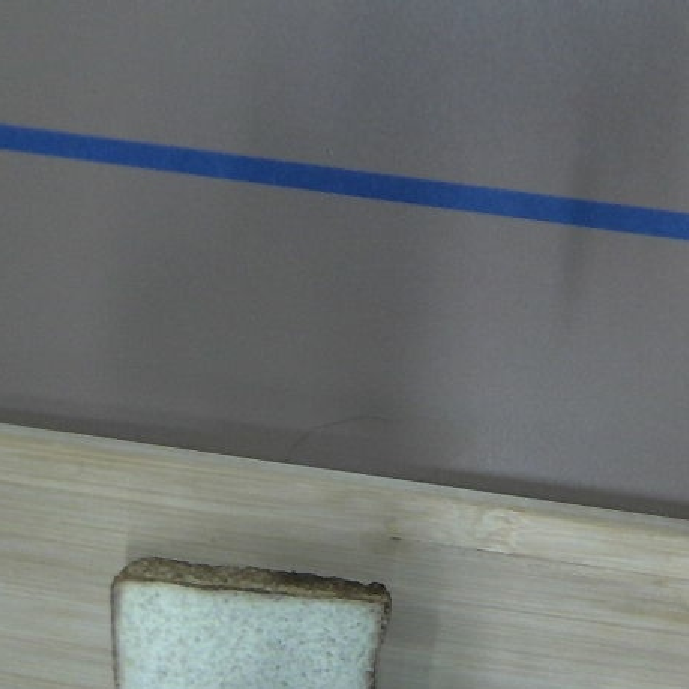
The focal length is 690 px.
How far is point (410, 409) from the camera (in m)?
0.28
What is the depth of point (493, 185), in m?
0.27
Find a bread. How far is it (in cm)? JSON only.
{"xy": [198, 629], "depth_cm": 27.0}
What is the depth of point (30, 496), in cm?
28.5
